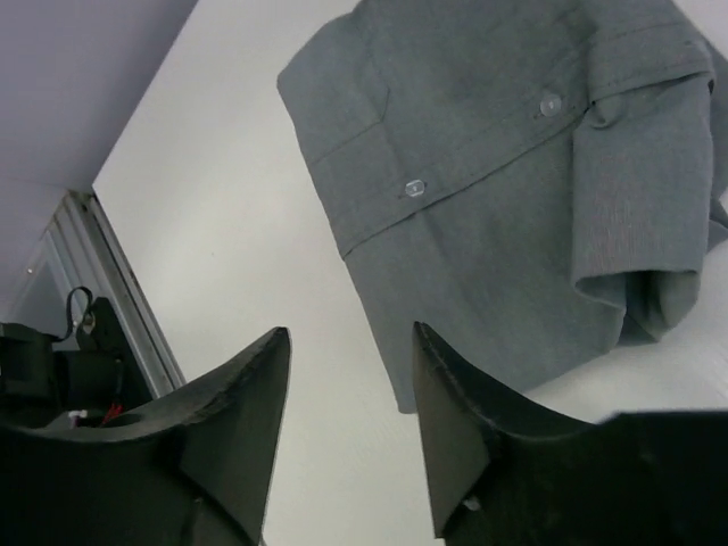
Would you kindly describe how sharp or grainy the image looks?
The image looks rather soft and slightly blurry, with little fine detail.
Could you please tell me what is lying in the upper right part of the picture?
It is a grey buttoned garment that looks like a shirt.
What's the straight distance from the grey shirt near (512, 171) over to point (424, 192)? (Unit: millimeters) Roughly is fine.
55
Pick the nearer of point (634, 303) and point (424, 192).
point (634, 303)
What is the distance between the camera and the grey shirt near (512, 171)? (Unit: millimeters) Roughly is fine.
246
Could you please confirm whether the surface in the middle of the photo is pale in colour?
Yes, the surface is a pale, whitish colour.
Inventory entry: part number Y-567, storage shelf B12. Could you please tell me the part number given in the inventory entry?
Y-567
